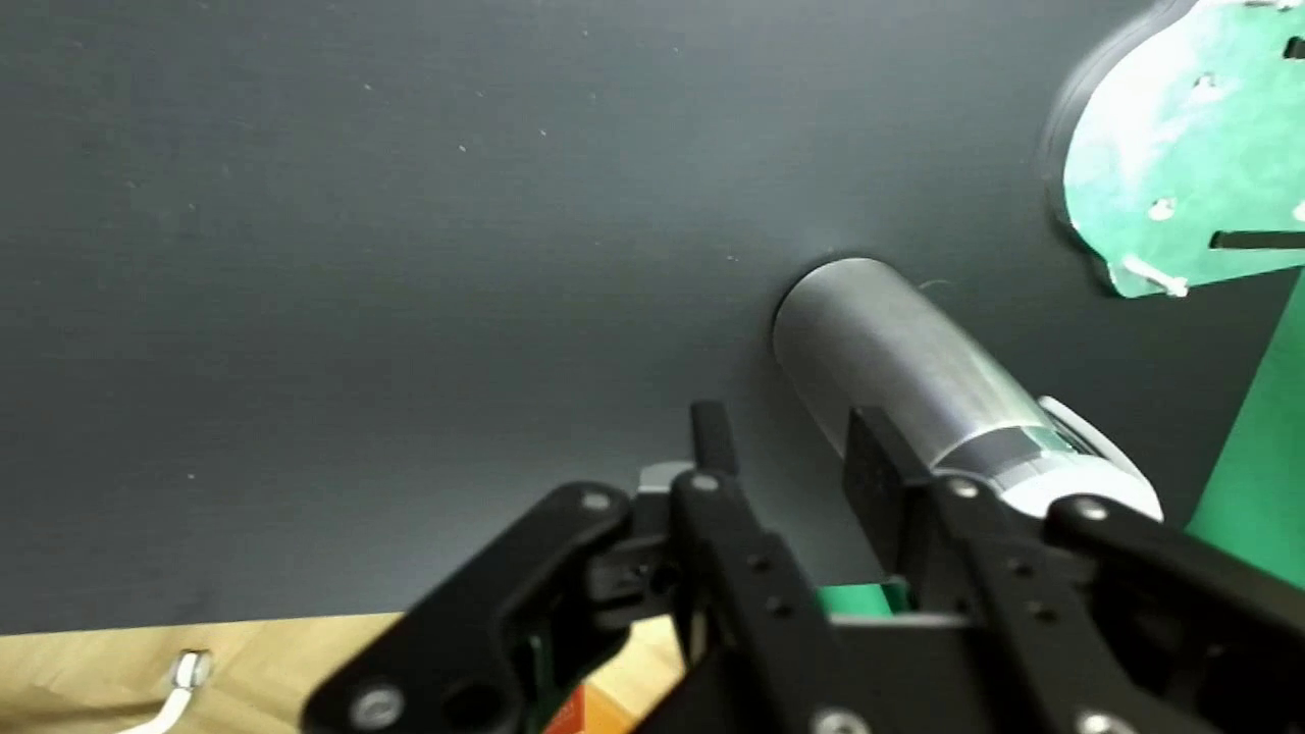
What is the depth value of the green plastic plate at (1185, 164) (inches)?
Somewhere near 17.7 inches.
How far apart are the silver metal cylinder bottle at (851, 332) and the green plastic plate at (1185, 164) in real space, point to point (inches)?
9.6 inches
